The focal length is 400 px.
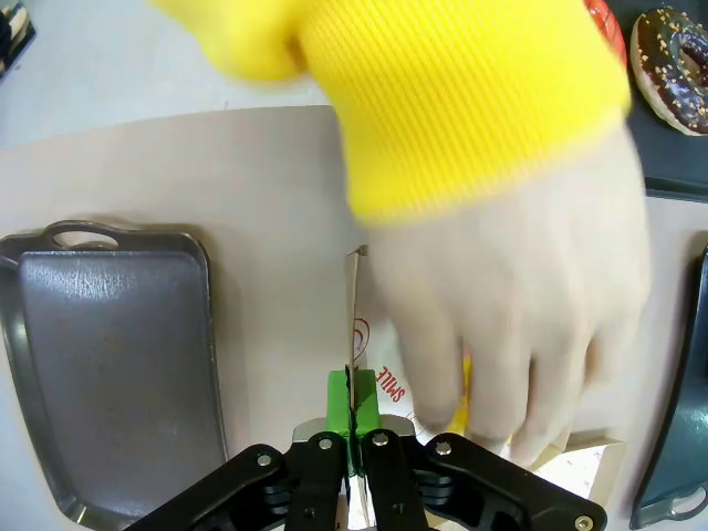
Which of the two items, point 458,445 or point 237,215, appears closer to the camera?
point 458,445

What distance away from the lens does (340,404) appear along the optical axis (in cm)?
12.2

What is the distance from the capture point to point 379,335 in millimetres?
154

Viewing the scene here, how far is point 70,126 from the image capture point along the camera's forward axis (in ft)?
1.056

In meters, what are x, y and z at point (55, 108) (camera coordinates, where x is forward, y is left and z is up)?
(0.319, 0.318, 0.173)

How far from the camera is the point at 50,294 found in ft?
1.132

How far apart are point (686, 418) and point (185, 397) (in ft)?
1.897

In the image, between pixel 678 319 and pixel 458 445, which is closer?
pixel 458 445

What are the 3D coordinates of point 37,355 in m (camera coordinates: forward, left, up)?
(0.356, 0.369, -0.098)

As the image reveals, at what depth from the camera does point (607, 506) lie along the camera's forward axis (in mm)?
375

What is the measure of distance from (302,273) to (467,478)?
0.264 metres

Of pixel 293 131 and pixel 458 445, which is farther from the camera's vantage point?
pixel 293 131

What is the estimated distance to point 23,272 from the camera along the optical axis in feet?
1.123

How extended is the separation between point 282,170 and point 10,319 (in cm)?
37.0

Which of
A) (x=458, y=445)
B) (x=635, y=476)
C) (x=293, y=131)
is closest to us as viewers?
(x=458, y=445)

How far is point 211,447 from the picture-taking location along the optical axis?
36.2 centimetres

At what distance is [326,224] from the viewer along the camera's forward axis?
0.330 m

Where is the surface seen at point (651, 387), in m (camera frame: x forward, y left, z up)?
(0.347, -0.332, -0.130)

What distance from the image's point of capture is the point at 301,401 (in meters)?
0.354

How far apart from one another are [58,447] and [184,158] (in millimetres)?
399

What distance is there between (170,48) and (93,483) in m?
0.511

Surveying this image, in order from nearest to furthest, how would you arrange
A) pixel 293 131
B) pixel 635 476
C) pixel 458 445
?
pixel 458 445, pixel 293 131, pixel 635 476

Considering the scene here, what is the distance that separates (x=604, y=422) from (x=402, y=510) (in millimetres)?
399
